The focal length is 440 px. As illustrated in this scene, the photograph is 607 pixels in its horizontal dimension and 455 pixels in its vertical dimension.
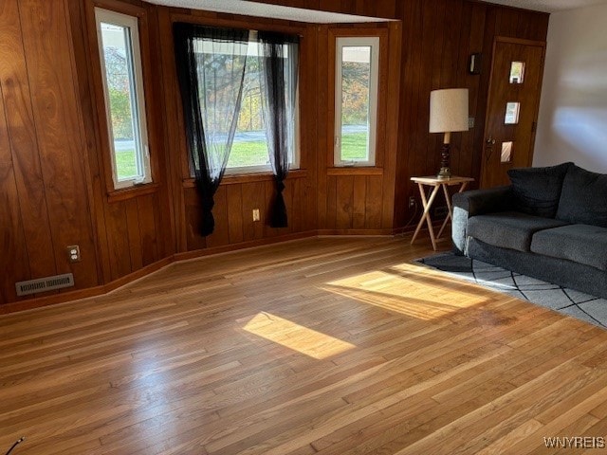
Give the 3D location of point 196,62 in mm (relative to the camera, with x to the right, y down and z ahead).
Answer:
(-918, -1424, 3762)

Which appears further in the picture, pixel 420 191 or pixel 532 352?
pixel 420 191

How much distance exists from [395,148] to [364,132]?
371mm

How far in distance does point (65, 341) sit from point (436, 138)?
4015 mm

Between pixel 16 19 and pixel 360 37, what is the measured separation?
293 cm

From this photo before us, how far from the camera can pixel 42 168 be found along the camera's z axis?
117 inches

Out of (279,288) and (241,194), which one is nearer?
(279,288)

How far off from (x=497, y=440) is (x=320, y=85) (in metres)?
3.57

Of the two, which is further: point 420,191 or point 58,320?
point 420,191

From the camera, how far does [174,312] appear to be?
304 centimetres

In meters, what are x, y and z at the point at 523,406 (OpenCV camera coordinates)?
(1.02, 0.83, 2.02)

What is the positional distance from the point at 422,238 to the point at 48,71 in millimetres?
3721

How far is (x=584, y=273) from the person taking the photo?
10.3ft

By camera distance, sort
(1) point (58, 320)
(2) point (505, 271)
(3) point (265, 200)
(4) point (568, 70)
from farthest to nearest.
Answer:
1. (4) point (568, 70)
2. (3) point (265, 200)
3. (2) point (505, 271)
4. (1) point (58, 320)

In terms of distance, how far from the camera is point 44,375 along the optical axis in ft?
7.57

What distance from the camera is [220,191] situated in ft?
13.7

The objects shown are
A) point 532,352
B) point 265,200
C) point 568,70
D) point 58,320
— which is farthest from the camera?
point 568,70

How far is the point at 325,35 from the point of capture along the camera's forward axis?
14.2 ft

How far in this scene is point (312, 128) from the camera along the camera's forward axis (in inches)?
179

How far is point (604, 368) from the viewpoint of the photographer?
231 cm

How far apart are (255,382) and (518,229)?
2.45 metres

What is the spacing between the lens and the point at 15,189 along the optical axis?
9.53ft

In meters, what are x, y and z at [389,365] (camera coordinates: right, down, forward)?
(0.47, 0.75, 2.37)
